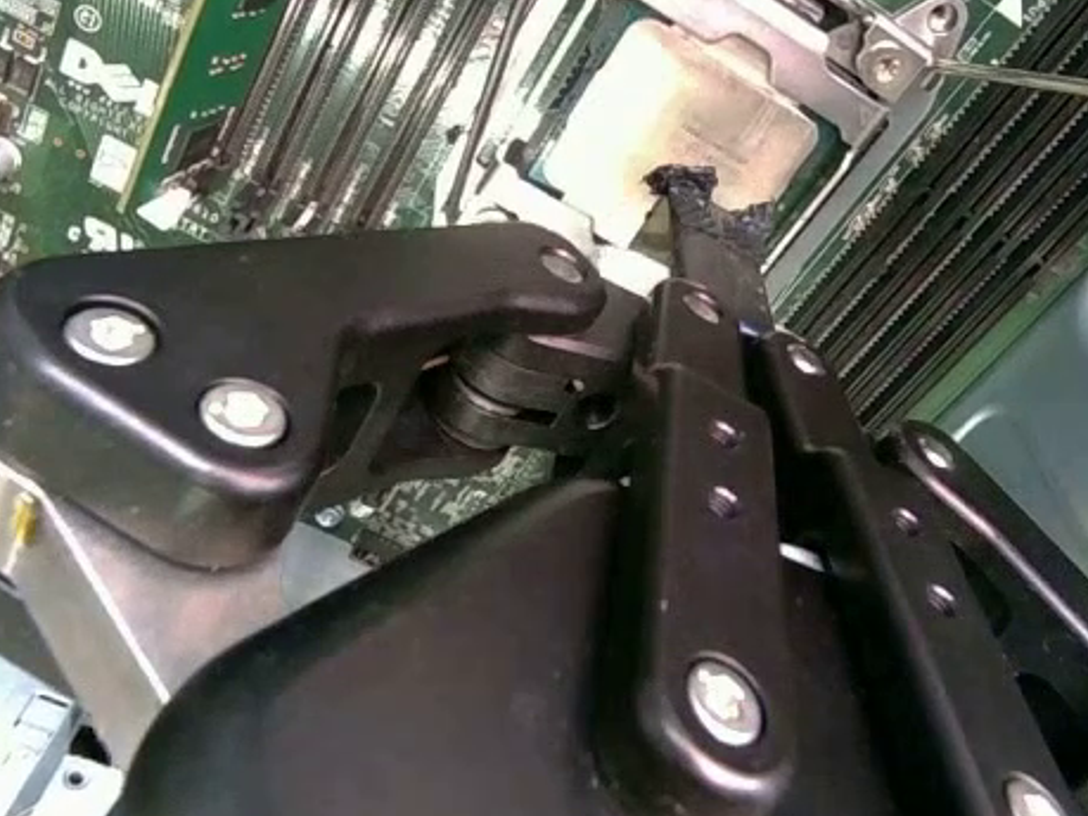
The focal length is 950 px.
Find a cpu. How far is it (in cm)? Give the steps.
Position in the image: (660, 103)
Endpoints: (594, 222), (753, 63)
Apparent size = √((753 - 594)² + (222 - 63)²) = 225 px
Physical size ≈ 4.4 cm
Distance from the camera = focal length × physical size / apparent size = 950 × 4.4 / 225 = 18.6 cm
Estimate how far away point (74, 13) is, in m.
0.180
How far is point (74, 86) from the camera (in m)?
0.188
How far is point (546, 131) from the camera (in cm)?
18.4
